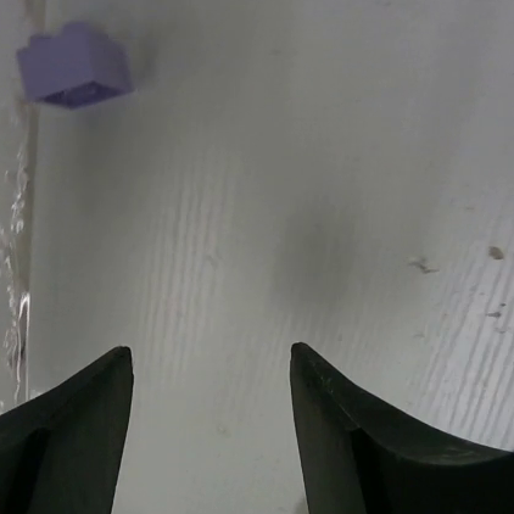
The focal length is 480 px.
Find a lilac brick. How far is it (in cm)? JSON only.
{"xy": [74, 65], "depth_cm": 18.3}
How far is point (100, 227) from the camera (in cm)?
22.8
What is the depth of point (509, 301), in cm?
18.8
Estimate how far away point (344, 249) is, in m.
0.200
